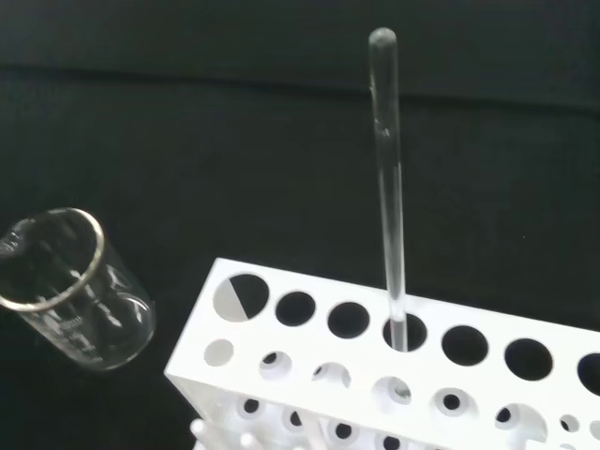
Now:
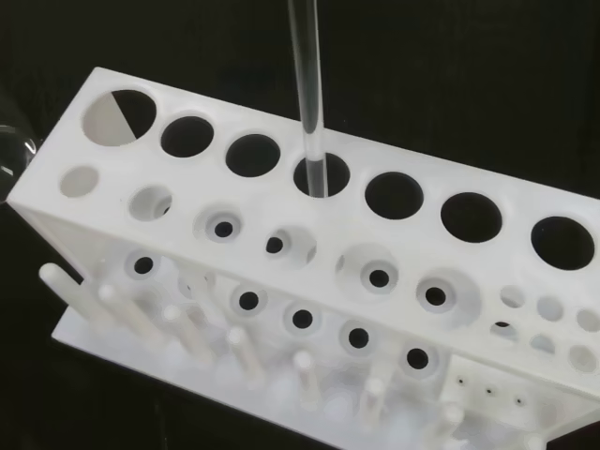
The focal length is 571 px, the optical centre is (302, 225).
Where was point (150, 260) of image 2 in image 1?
[256, 401]
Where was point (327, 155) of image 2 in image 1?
[407, 315]
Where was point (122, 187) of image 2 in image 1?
[252, 354]
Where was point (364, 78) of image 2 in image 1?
[411, 225]
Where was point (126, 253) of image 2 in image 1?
[236, 397]
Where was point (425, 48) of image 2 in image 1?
[458, 195]
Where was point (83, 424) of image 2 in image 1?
out of view
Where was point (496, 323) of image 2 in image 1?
[560, 446]
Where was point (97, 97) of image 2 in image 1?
[221, 282]
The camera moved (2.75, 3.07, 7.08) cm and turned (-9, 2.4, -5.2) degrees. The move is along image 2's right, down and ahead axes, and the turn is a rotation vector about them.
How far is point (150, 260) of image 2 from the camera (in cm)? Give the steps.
Match in image 1: (256, 401)
Lens distortion: small
Without the rotation = (256, 401) rotated by (9, -2.4, 5.2) degrees = (222, 302)
Shift in x = 222 - 150 = 72 px
Pixels from centre = 222 - 302 = -80 px
Depth = (focal length * move right - pixels from centre * move ahead) / shift = (571 * 2.75 - (-80) * 7.08) / 72 = (1570.25 - (-566.4)) / 72 = 2136.65 / 72 = 29.7 cm
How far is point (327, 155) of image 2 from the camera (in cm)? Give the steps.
Match in image 1: (407, 315)
Lens distortion: small
Without the rotation = (407, 315) rotated by (9, -2.4, 5.2) degrees = (377, 232)
Shift in y = 232 - 155 = 77 px
Pixels from centre = 232 - 225 = 7 px
Depth = (focal length * move down - pixels from centre * move ahead) / shift = (571 * 3.07 - 7 * 7.08) / 77 = (1752.97 - 49.56) / 77 = 1703.41 / 77 = 22.1 cm
